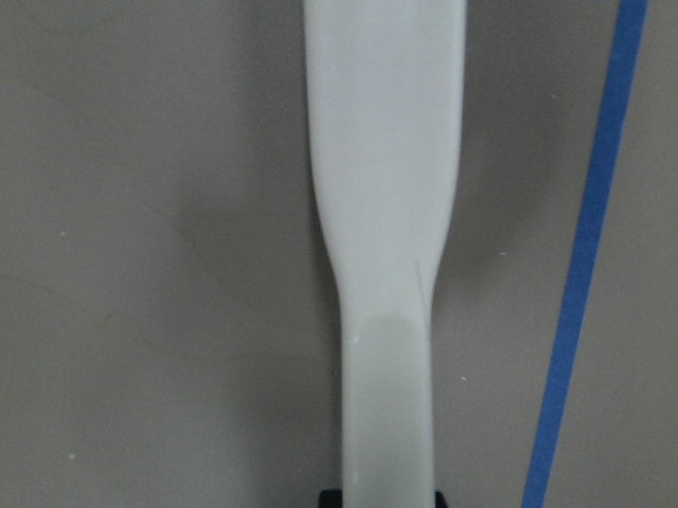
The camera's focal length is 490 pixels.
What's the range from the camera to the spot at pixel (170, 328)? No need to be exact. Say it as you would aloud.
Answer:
Twenty centimetres.
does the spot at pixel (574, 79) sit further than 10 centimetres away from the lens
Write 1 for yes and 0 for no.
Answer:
1
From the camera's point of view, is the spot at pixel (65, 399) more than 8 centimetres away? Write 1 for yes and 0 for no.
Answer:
1
